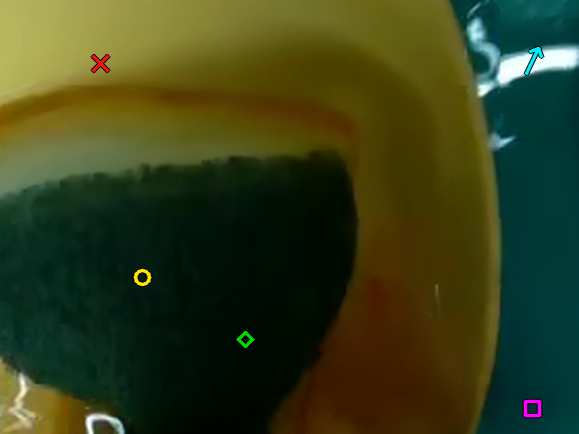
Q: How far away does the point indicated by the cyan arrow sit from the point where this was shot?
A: The distance between the camera and the point indicated by the cyan arrow comes out to 9.9 centimeters.
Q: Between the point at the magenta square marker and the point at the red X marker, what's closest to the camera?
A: Of the point at the magenta square marker and the point at the red X marker, the lower depth value goes to the point at the red X marker.
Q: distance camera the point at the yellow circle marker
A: The point at the yellow circle marker lies at roughly 7.3 centimeters from the camera.
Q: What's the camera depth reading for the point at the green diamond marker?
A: The point at the green diamond marker has a depth from the camera of 7.6 centimeters.
